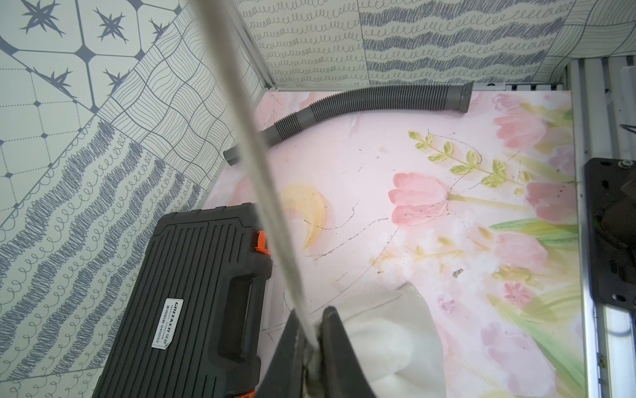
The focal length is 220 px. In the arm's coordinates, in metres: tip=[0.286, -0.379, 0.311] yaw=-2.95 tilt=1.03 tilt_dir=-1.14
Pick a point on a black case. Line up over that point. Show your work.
Black case: at (204, 266)
Going straight down, the gripper lands at: (386, 325)
Gap right in the picture ≈ -0.295 m
Gap up in the picture ≈ 0.090 m
Picture right, in the arm's axes = (cos(yaw), sin(yaw)) = (cos(-2.95), sin(-2.95)) = (-0.982, -0.190)
Picture up, in the arm's axes = (-sin(yaw), cos(yaw)) = (0.190, -0.982)
Move = gap right × picture right + gap up × picture up = -0.295 × (-0.982, -0.190) + 0.090 × (0.190, -0.982) = (0.307, -0.032) m
Target = tip + move = (0.286, -0.379) + (0.307, -0.032) = (0.593, -0.411) m
Distance to move = √(0.307² + (-0.032)²) = 0.309 m
Lined up before the move (within 0.02 m)? 0.309 ≥ 0.02, so no
